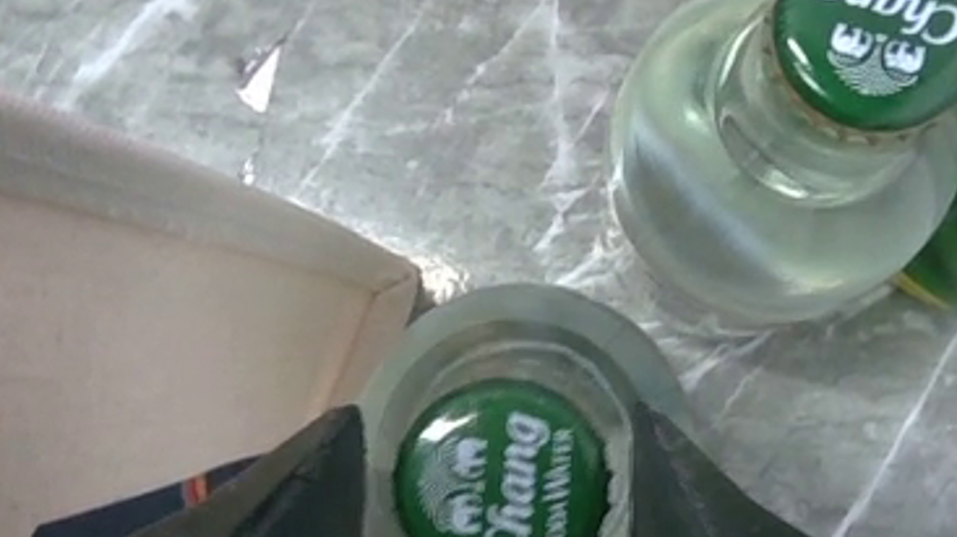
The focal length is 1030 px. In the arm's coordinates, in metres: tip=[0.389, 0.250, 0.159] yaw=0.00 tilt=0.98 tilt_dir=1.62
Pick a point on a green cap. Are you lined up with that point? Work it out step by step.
Green cap: at (499, 478)
Going straight down, the gripper lands at: (491, 436)
Offset right in the picture ≈ 0.004 m
Offset up in the picture ≈ -0.005 m
Picture right, in the arm's axes = (cos(yaw), sin(yaw)) = (cos(0.00), sin(0.00)) = (1.000, 0.000)
Picture up, in the arm's axes = (-sin(yaw), cos(yaw)) = (0.000, 1.000)
Move = offset right × picture right + offset up × picture up = 0.004 × (1.000, 0.000) + (-0.005) × (0.000, 1.000) = (0.004, -0.005) m
Target = tip + move = (0.389, 0.250) + (0.004, -0.005) = (0.393, 0.245) m
Distance to move = √(0.004² + (-0.005)²) = 0.006 m
Lined up (within 0.02 m)? 0.006 < 0.02, so yes
